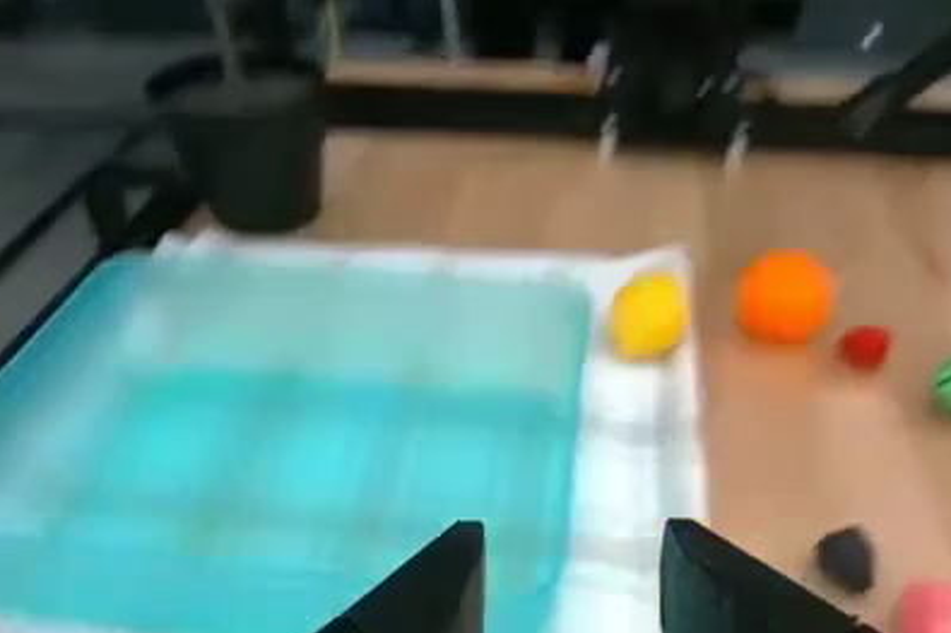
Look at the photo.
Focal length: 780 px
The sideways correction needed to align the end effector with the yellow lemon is 6.8 centimeters right.
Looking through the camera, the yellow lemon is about 42.6 centimeters away.
